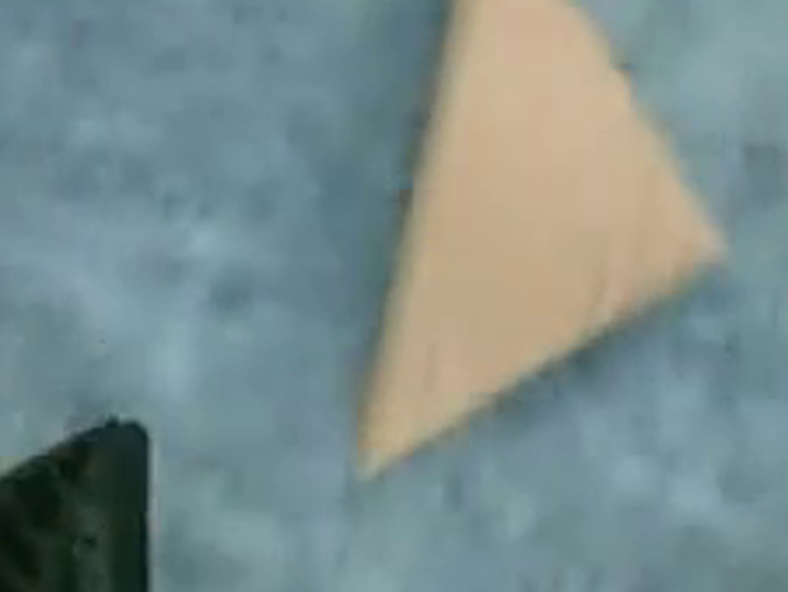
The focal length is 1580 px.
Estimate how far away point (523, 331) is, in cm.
12.2
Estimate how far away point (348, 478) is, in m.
0.133
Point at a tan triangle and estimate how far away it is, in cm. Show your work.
Position in the image: (555, 218)
Edges: (419, 170), (720, 236)
Apparent size = sqrt((720 - 419)^2 + (236 - 170)^2) = 308 px
Real size ≈ 2.3 cm
Distance = focal length * real size / apparent size = 1580 * 2.3 / 308 = 11.8 cm
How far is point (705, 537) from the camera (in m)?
0.131
